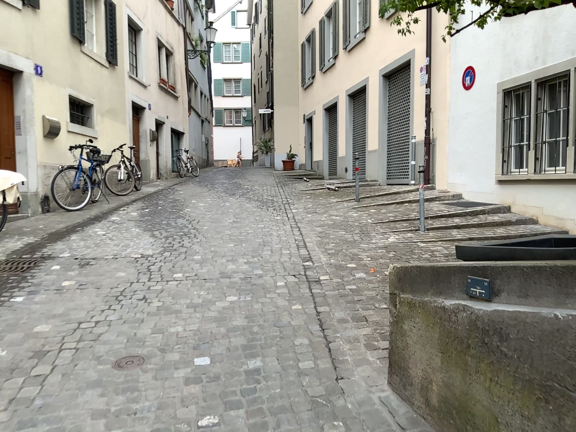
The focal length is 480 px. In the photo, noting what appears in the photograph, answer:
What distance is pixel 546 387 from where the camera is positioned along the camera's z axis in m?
1.56

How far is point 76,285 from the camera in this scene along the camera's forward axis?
13.3 ft

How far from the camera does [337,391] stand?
7.77 ft

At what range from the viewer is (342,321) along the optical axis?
3.21 meters

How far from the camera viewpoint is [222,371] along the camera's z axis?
8.53ft

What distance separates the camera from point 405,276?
228 cm

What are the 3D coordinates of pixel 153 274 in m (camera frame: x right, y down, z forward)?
(-1.19, 0.53, 4.36)

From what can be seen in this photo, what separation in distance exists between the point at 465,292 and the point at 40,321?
9.29ft

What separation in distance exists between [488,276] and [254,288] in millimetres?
2385

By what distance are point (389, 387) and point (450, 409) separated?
0.45 m

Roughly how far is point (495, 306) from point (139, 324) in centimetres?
236

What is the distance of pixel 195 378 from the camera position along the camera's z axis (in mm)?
2535

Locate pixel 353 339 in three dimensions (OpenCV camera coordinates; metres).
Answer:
(0.43, 0.76, 2.94)

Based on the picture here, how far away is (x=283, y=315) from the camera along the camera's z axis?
11.0 ft

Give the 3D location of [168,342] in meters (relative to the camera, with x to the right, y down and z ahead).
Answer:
(-0.71, 0.78, 2.97)

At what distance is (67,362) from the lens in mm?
2738

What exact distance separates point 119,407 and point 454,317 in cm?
160
